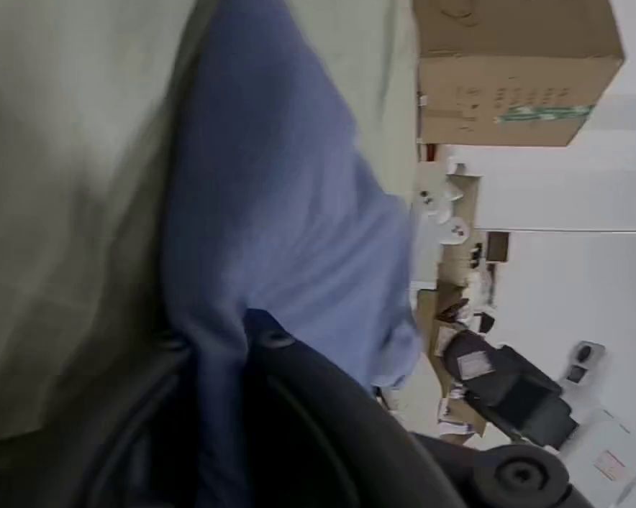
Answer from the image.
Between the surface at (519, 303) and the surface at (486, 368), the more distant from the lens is the surface at (519, 303).
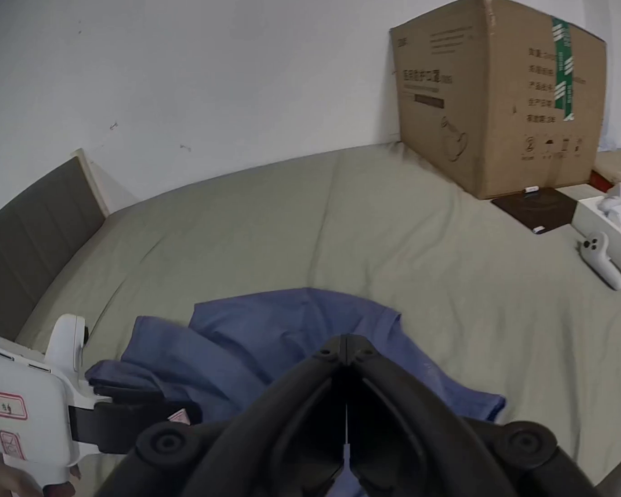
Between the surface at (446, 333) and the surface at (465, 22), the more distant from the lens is the surface at (465, 22).
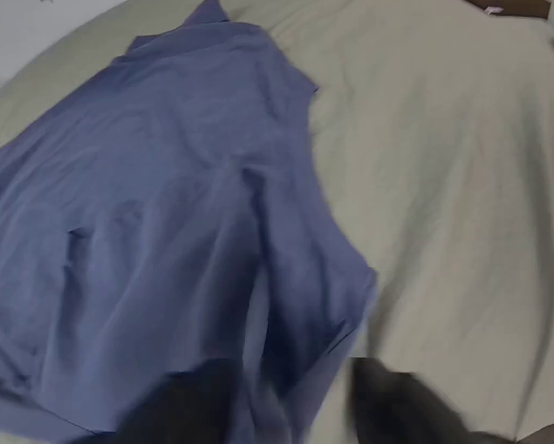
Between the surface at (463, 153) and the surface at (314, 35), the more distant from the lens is the surface at (314, 35).
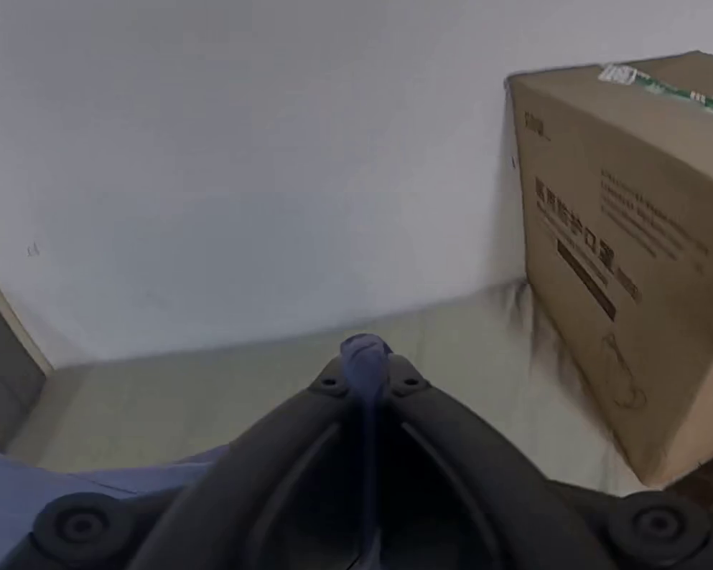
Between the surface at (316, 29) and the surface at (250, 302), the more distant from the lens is the surface at (250, 302).
